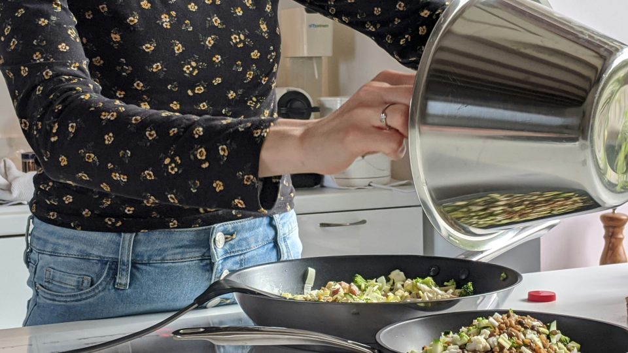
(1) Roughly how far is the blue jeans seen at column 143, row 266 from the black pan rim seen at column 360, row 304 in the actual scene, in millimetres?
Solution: 355
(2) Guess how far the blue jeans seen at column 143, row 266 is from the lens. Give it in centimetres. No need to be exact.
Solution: 137
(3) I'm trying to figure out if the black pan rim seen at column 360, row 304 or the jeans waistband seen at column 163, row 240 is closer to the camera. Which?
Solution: black pan rim
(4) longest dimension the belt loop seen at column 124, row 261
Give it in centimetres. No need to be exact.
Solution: 6
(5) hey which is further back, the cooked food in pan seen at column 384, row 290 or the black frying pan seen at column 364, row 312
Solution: cooked food in pan
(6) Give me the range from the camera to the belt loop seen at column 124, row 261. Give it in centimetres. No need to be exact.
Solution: 135
